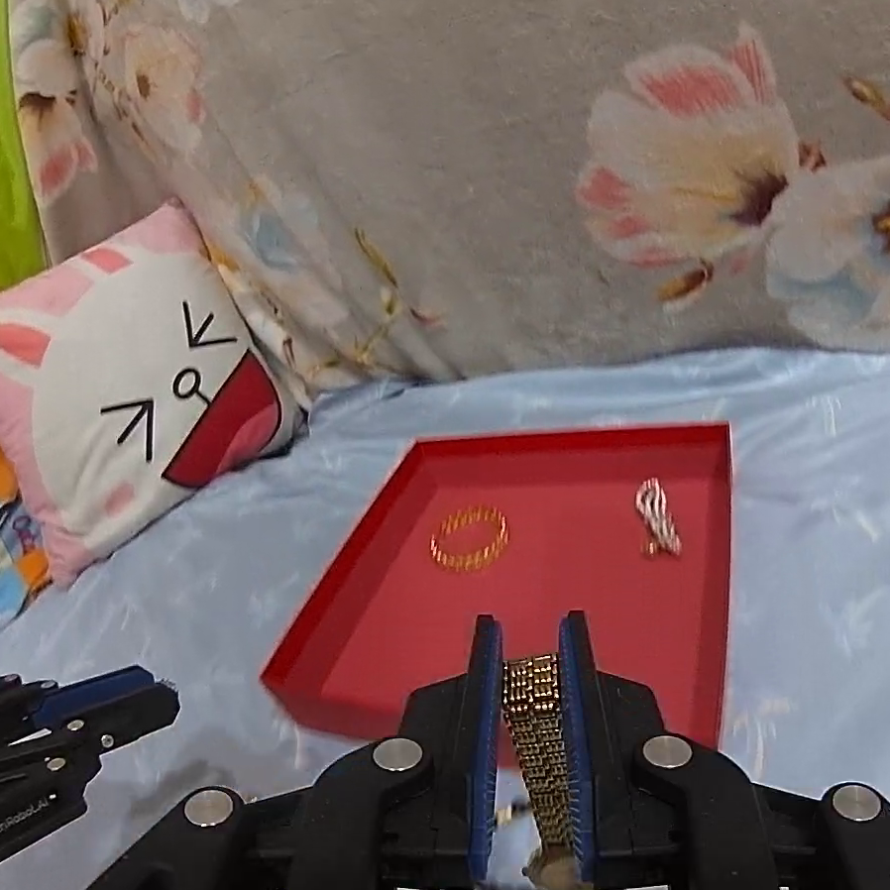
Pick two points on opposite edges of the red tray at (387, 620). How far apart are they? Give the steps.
Actual span ≈ 25.4 cm
Edge pixels: (323, 577), (727, 585)
Span in the image = sqrt((727 - 323)^2 + (585 - 577)^2) = 404 px
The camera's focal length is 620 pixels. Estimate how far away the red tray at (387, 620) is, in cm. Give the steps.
Distance from the camera = focal length * actual span / span in the image = 620 * 25.4 / 404 = 39.0 cm
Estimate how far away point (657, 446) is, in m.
0.430
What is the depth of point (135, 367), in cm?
55.2
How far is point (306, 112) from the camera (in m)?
0.454
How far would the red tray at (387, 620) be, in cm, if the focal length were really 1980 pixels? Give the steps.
Distance from the camera = focal length * actual span / span in the image = 1980 * 25.4 / 404 = 124.5 cm
